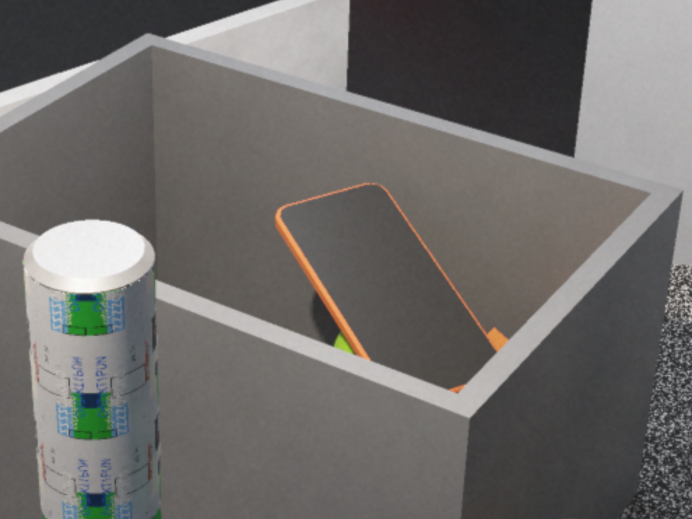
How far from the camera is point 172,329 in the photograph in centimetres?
88.4

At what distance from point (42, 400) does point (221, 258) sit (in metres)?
0.489

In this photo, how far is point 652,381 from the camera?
106.1 centimetres

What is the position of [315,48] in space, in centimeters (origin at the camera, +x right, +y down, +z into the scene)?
(-2.7, -18.7, 153.5)

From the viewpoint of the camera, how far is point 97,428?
708mm

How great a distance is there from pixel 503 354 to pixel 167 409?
0.611ft

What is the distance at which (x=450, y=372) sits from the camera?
979 mm

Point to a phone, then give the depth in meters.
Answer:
(385,286), 1.013 meters

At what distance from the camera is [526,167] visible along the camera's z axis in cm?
102.8

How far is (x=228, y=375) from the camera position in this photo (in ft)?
2.877

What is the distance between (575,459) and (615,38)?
641 mm

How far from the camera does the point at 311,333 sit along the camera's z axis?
1.181 metres

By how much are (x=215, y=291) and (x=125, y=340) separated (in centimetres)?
52.1

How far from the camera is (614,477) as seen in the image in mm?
1053

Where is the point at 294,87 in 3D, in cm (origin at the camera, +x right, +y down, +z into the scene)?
(-3.3, -10.9, 109.4)
